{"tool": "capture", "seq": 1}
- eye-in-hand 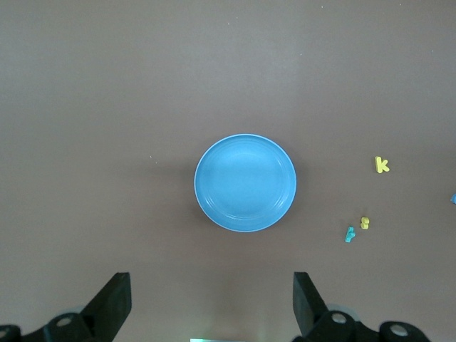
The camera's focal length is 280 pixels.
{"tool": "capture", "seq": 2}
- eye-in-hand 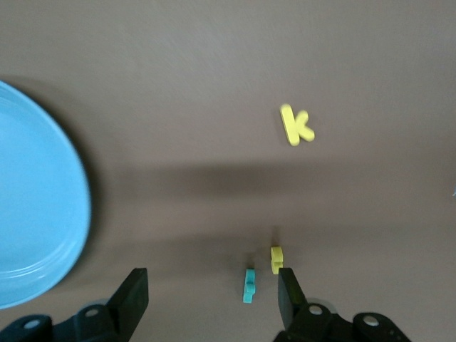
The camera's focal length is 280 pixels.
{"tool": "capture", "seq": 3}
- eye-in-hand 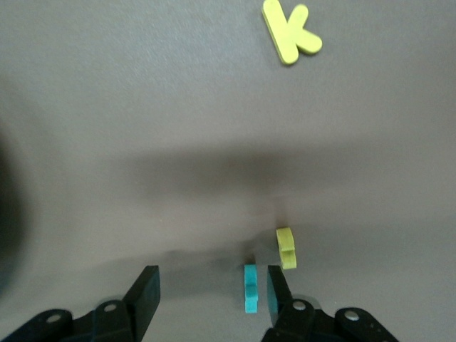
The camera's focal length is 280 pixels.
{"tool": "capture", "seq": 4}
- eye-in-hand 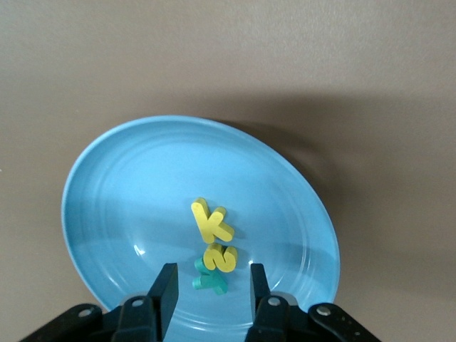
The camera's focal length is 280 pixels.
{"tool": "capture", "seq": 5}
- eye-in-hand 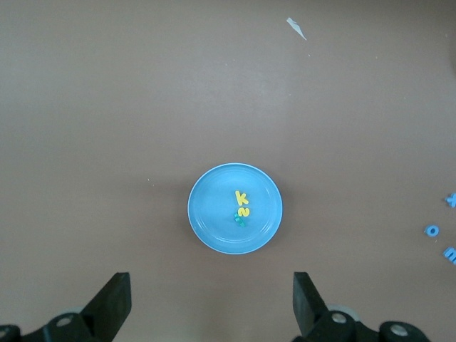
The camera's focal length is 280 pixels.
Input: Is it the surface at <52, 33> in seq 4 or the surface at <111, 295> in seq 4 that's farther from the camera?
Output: The surface at <111, 295> in seq 4
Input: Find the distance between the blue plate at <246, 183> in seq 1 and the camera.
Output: 55.4 cm
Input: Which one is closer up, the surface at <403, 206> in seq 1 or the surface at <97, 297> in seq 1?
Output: The surface at <97, 297> in seq 1
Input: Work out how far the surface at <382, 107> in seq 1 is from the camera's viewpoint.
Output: 51.6 cm
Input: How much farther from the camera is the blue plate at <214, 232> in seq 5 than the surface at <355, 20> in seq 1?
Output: 12.0 cm
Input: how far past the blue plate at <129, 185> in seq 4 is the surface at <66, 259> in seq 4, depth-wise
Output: 5.4 cm
